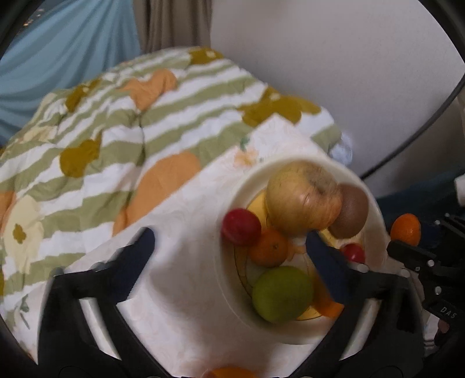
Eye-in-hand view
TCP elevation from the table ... 0.051 m
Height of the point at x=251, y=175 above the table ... 0.038 m
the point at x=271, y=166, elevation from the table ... 0.035 m
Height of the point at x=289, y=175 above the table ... 0.066 m
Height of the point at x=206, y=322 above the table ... 0.000 m
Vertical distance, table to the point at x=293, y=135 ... 0.017 m
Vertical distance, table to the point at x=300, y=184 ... 0.070 m
